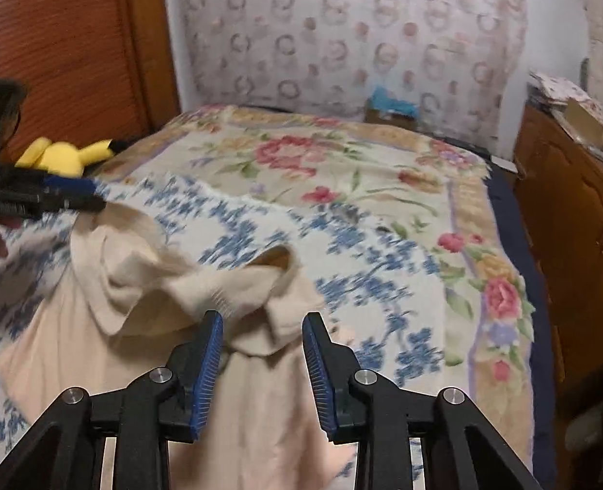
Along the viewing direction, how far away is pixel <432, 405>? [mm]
~72 millimeters

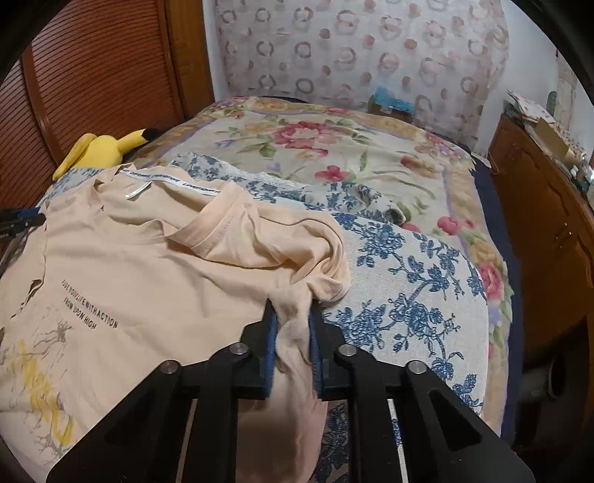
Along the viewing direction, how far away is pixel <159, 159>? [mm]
~665 millimeters

